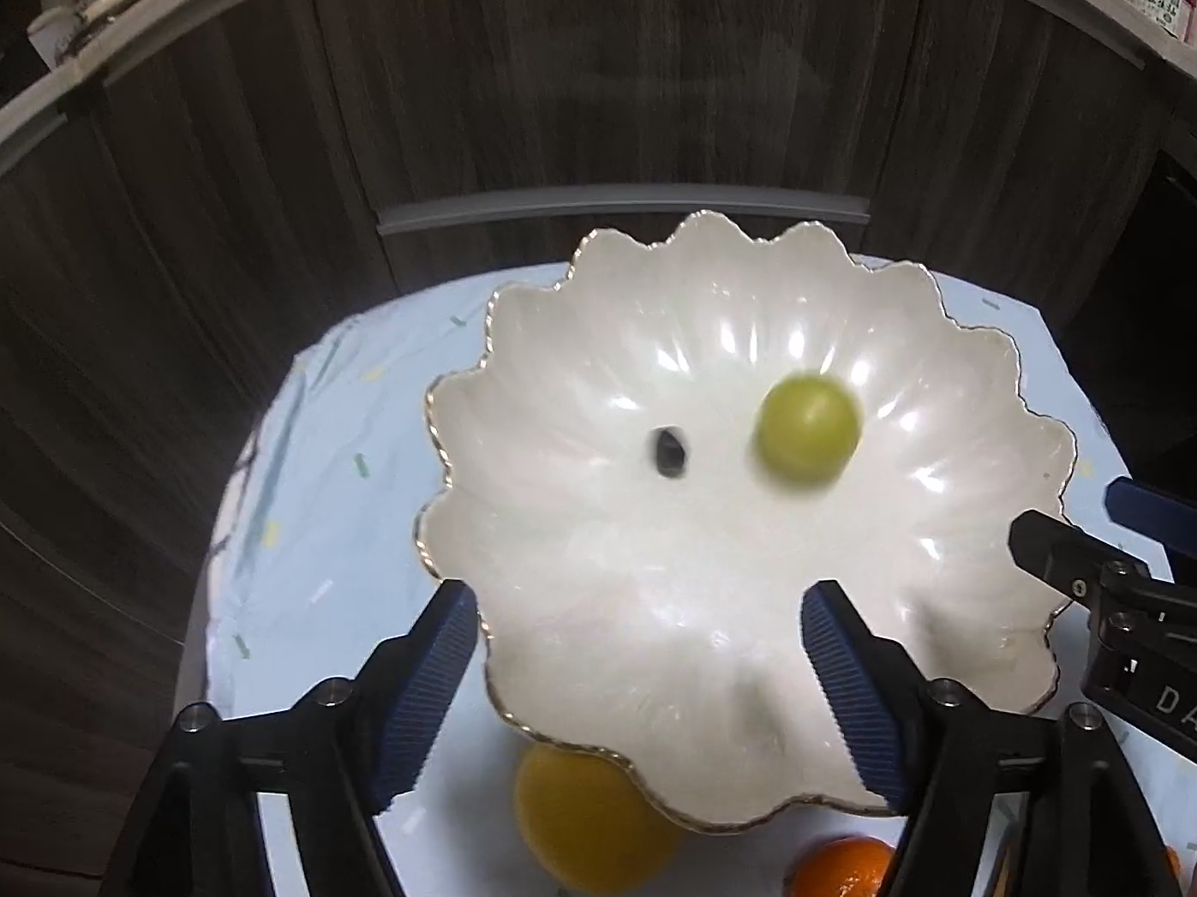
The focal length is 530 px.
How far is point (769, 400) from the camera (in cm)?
23.4
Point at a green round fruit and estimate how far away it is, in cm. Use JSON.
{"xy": [806, 427], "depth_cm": 21.9}
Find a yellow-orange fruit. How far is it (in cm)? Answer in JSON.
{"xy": [590, 828], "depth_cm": 12.7}
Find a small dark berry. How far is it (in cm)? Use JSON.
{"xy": [669, 452], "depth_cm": 24.9}
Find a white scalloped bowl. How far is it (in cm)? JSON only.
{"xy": [560, 348], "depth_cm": 25.0}
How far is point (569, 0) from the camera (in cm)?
34.3
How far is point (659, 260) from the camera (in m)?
0.27
